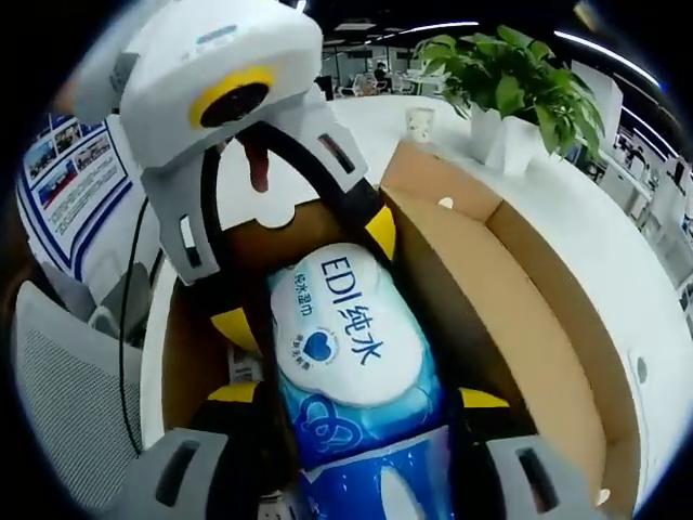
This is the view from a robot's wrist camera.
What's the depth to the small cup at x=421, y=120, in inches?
The camera is 15.7 in from the small cup at x=421, y=120.

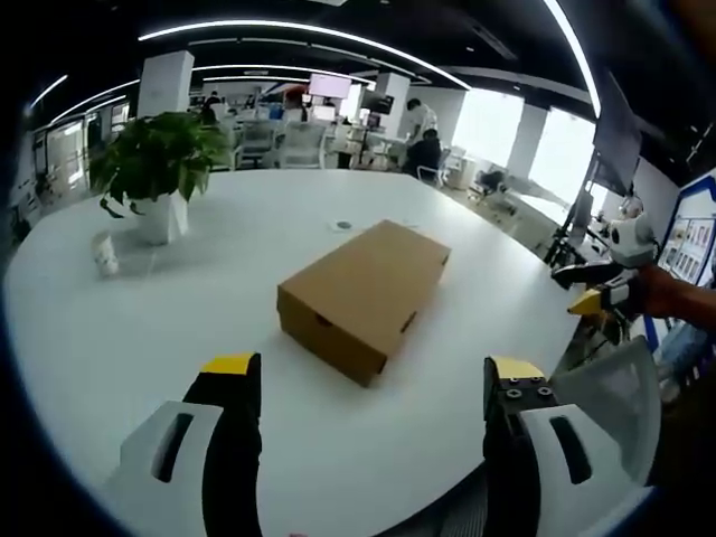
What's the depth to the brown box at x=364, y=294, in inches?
The camera is 11.7 in from the brown box at x=364, y=294.

